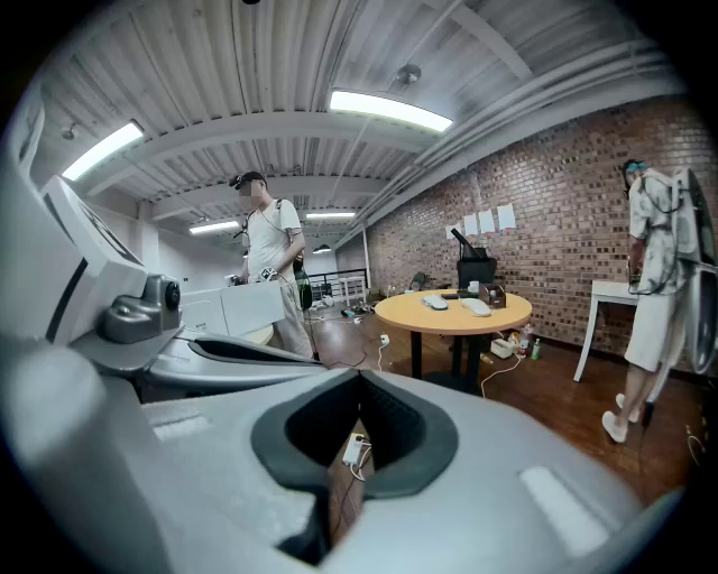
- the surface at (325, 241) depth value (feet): 18
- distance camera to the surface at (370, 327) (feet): 9
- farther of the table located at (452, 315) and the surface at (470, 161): surface at (470, 161)
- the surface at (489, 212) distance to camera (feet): 6
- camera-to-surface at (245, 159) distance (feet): 7
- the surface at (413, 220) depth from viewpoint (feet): 11
